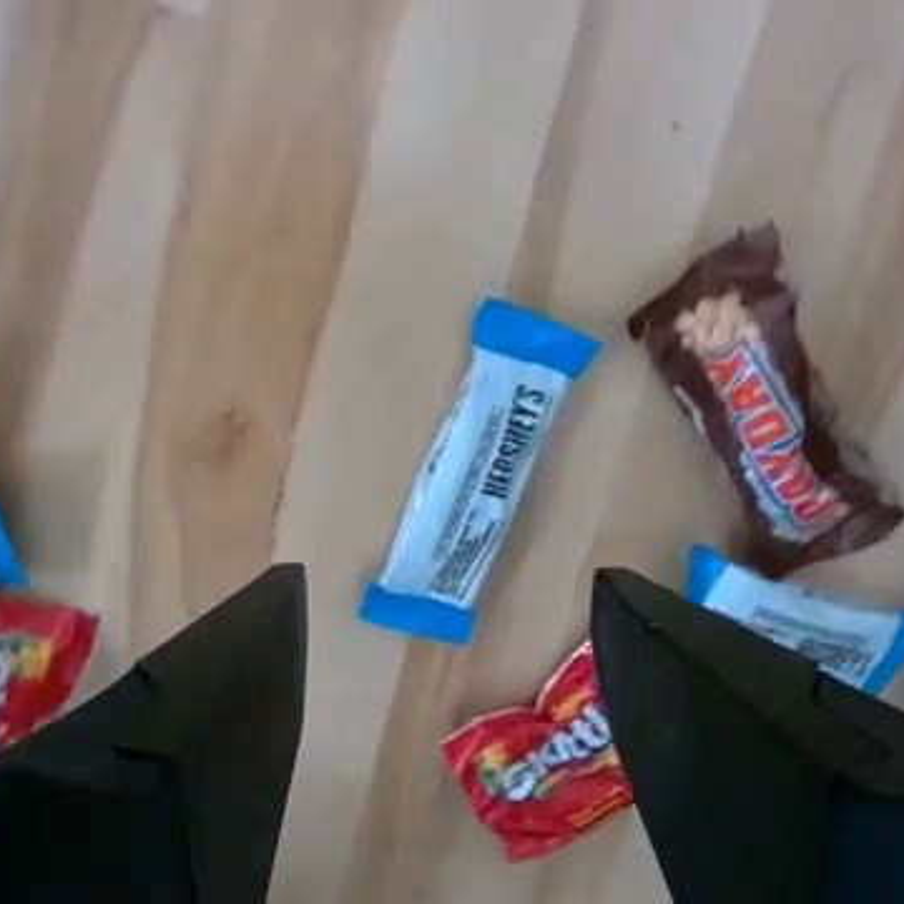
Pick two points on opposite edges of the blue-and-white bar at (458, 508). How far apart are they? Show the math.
True span ≈ 9.6 cm
Edges: (405, 631), (545, 314)
Apparent span = √((545 − 405)² + (631 − 314)²) = 347 px
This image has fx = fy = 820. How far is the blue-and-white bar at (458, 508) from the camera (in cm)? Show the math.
Depth = focal length × true span / apparent span = 820 × 9.6 / 347 = 22.7 cm
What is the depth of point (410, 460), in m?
0.225
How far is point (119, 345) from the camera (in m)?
0.206
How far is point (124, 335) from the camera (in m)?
0.205
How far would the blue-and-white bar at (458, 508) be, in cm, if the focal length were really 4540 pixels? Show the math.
Depth = focal length × true span / apparent span = 4540 × 9.6 / 347 = 125.6 cm
